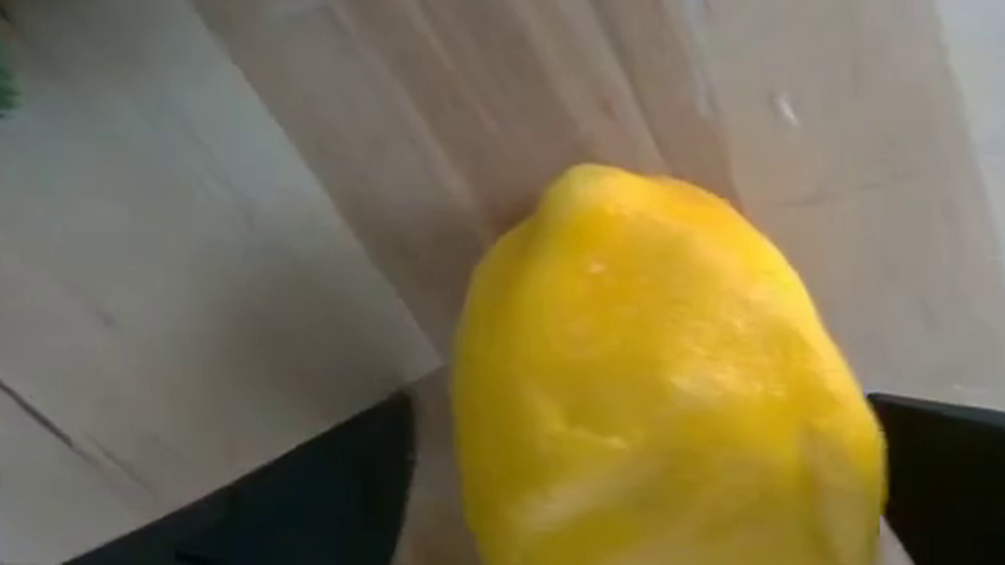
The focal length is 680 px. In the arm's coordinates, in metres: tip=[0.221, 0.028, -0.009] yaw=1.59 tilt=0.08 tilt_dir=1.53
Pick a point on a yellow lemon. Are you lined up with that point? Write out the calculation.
Yellow lemon: pixel (657, 411)
Where the gripper would land: (642, 423)
Offset right in the picture ≈ -0.004 m
Offset up in the picture ≈ 0.019 m
Picture right, in the arm's axes = (cos(yaw), sin(yaw)) = (cos(1.59), sin(1.59)) = (-0.019, 1.000)
Picture up, in the arm's axes = (-sin(yaw), cos(yaw)) = (-1.000, -0.019)
Move = offset right × picture right + offset up × picture up = -0.004 × (-0.019, 1.000) + 0.019 × (-1.000, -0.019) = (-0.019, -0.004) m
Goal = tip + move = (0.221, 0.028) + (-0.019, -0.004) = (0.202, 0.024) m
Distance to move = √((-0.019)² + (-0.004)²) = 0.019 m
Lined up (within 0.02 m)? 0.019 < 0.02, so yes
